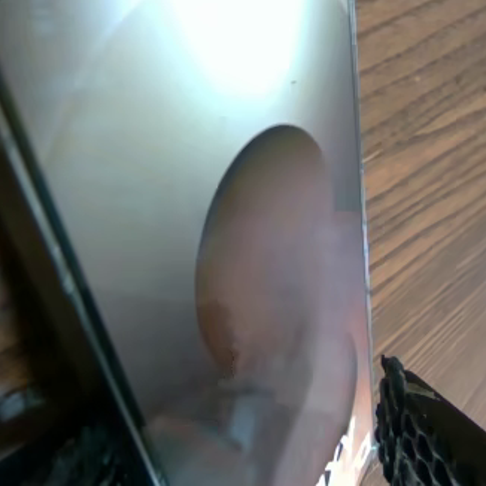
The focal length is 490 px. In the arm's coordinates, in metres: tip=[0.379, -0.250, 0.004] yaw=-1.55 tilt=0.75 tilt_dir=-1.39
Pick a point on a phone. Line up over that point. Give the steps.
Phone: pixel (151, 76)
Going straight down, the gripper lands at: (255, 385)
Offset right in the picture ≈ -0.018 m
Offset up in the picture ≈ 0.059 m
Picture right, in the arm's axes = (cos(yaw), sin(yaw)) = (cos(-1.55), sin(-1.55)) = (0.021, -1.000)
Picture up, in the arm's axes = (-sin(yaw), cos(yaw)) = (1.000, 0.021)
Move = offset right · picture right + offset up · picture up = -0.018 · (0.021, -1.000) + 0.059 · (1.000, 0.021) = (0.059, 0.019) m
New position = tip + move = (0.379, -0.250) + (0.059, 0.019) = (0.438, -0.231) m
Distance to move = √(0.059² + 0.019²) = 0.062 m
Lined up before the move (within 0.02 m)? 0.062 ≥ 0.02, so no
